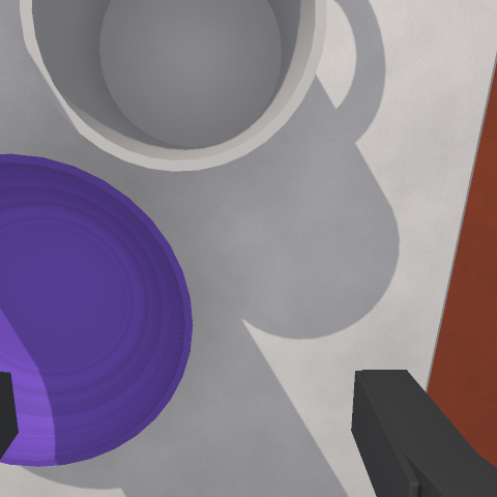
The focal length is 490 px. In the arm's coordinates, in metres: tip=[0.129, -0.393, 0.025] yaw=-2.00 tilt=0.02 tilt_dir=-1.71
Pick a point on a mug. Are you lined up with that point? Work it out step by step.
Mug: pixel (175, 72)
Going straight down, the gripper lands at: (203, 254)
Gap right in the image ≈ -0.010 m
Gap up in the image ≈ 0.077 m
Image right, in the arm's axes = (cos(yaw), sin(yaw)) = (cos(-2.00), sin(-2.00)) = (-0.416, -0.909)
Image up, in the arm's axes = (-sin(yaw), cos(yaw)) = (0.909, -0.416)
Move = gap right × image right + gap up × image up = -0.010 × (-0.416, -0.909) + 0.077 × (0.909, -0.416) = (0.074, -0.023) m
Target = tip + move = (0.129, -0.393) + (0.074, -0.023) = (0.203, -0.416) m
Distance to move = √(0.074² + (-0.023)²) = 0.077 m
Lined up (within 0.02 m)? 0.077 ≥ 0.02, so no
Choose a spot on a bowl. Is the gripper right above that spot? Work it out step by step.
Bowl: pixel (42, 301)
Going straight down, the gripper lands at: (203, 254)
Gap right in the image ≈ -0.071 m
Gap up in the image ≈ -0.019 m
Image right, in the arm's axes = (cos(yaw), sin(yaw)) = (cos(-2.00), sin(-2.00)) = (-0.416, -0.909)
Image up, in the arm's axes = (-sin(yaw), cos(yaw)) = (0.909, -0.416)
Move = gap right × image right + gap up × image up = -0.071 × (-0.416, -0.909) + (-0.019) × (0.909, -0.416) = (0.012, 0.072) m
Target = tip + move = (0.129, -0.393) + (0.012, 0.072) = (0.141, -0.321) m
Distance to move = √(0.012² + 0.072²) = 0.073 m
Lined up (within 0.02 m)? 0.073 ≥ 0.02, so no
